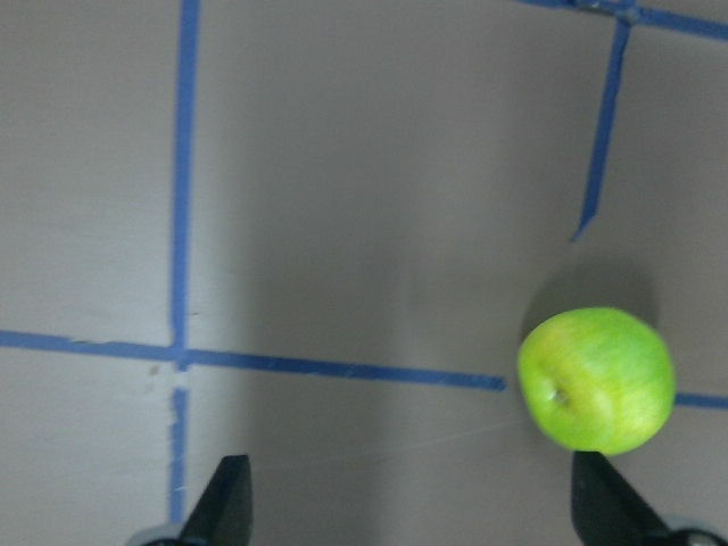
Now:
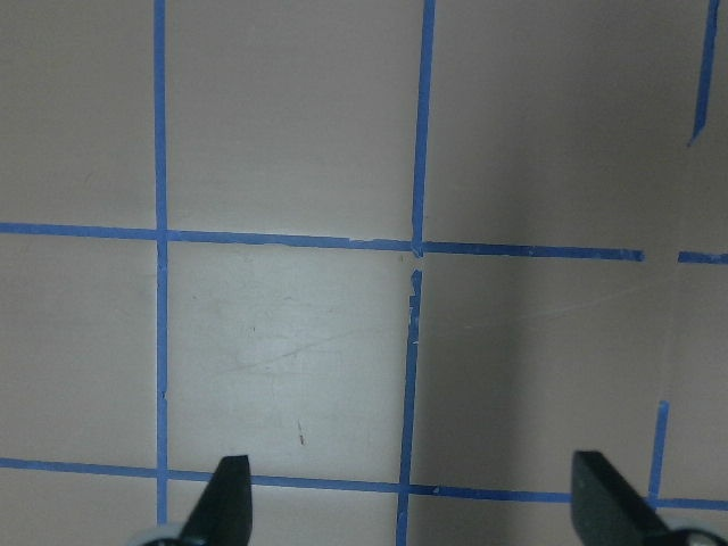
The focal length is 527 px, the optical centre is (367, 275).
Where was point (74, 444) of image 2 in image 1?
out of view
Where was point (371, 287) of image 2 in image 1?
[106, 411]
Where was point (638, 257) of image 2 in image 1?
[498, 385]
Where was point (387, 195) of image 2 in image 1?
[131, 276]
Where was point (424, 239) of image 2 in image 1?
[189, 345]
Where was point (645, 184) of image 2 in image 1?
[515, 287]
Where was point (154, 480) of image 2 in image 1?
out of view
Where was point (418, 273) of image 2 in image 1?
[180, 393]
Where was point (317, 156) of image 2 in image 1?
[15, 207]
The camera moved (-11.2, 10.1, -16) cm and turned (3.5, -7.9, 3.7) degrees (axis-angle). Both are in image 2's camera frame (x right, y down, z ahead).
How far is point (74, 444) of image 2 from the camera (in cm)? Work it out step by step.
In image 1: out of view, so can't triangulate
Depth by eye ≈ 52.6 cm
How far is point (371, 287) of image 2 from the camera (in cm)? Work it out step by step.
In image 1: (106, 411)
Lens distortion: small
Corrected for the turn = (106, 411) rotated by (-3.5, 7.9, -3.7) degrees = (197, 451)
Disparity in x = 197 − 371 = -174 px
Pixels from centre = 197 − 367 = -170 px
Depth = (focal length × move right − pixels from centre × move ahead) / disparity = (527 × (-11.2) − (-170) × (-16)) / (-174) = (-5902.4 − 2720) / (-174) = -8622.4 / (-174) = 49.6 cm
